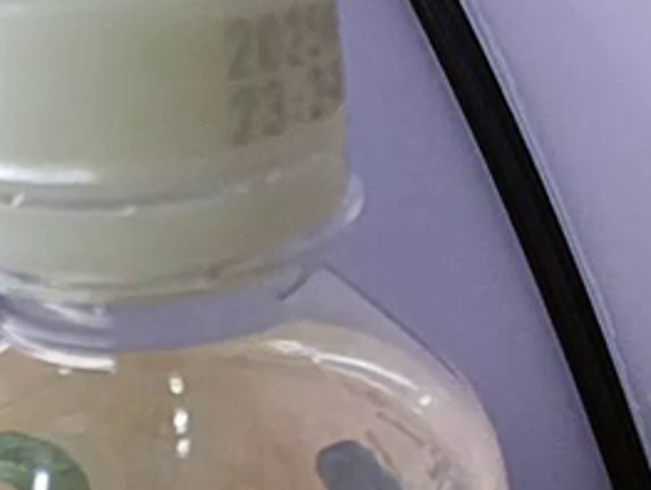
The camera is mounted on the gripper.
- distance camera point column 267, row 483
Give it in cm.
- 7.4 centimetres
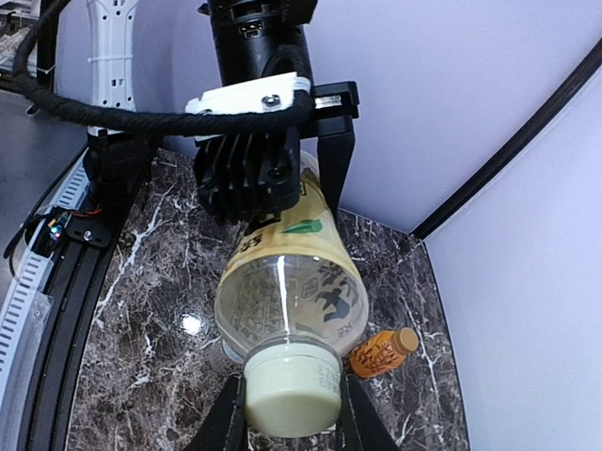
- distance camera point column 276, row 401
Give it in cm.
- 8.1 centimetres
